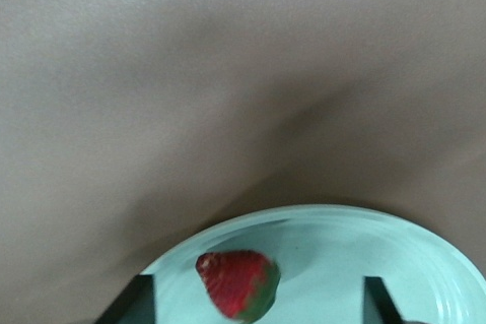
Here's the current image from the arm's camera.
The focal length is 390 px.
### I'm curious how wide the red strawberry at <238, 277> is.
1.3 in

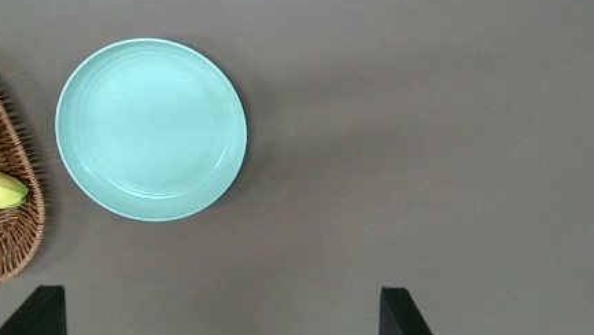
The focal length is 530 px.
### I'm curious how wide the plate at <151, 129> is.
7.8 in

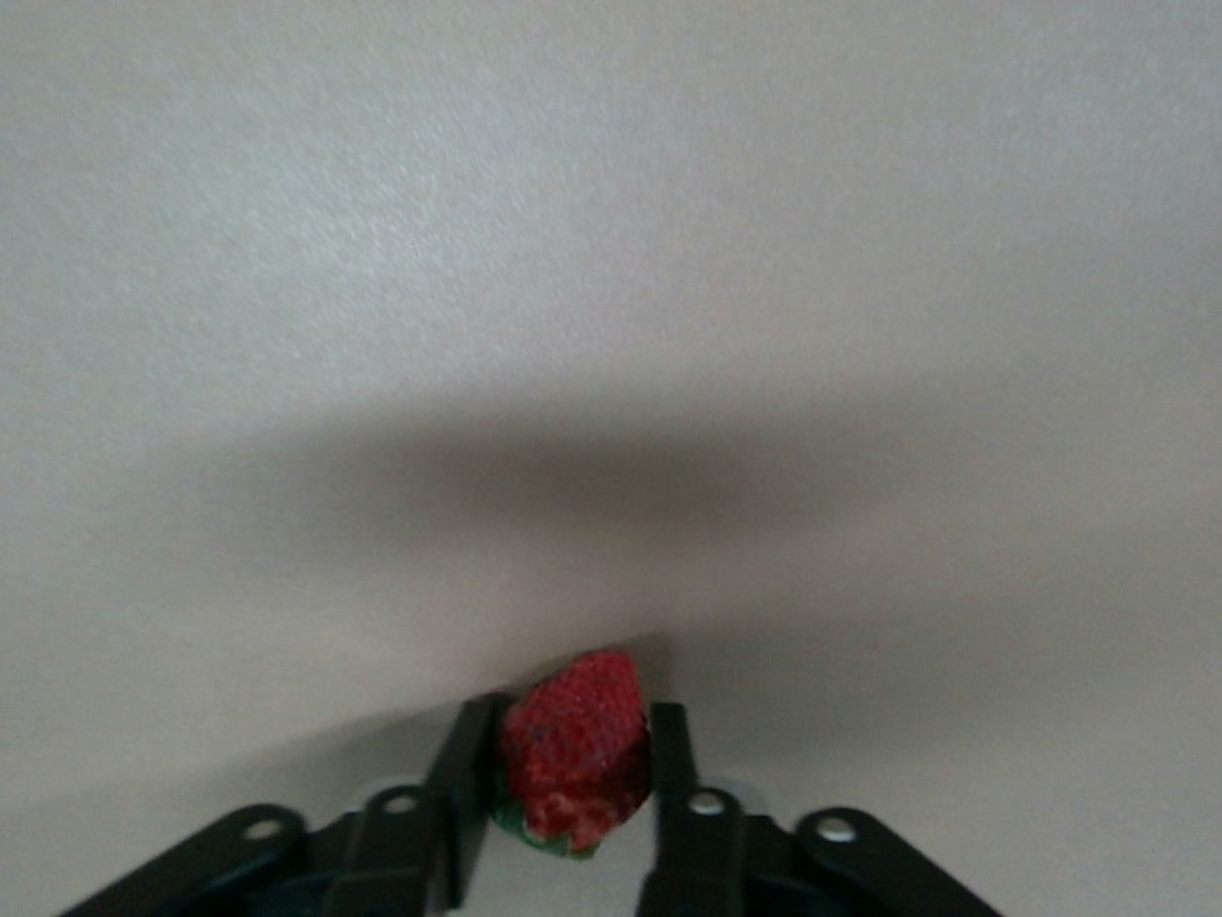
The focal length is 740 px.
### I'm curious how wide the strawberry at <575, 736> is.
1.1 in

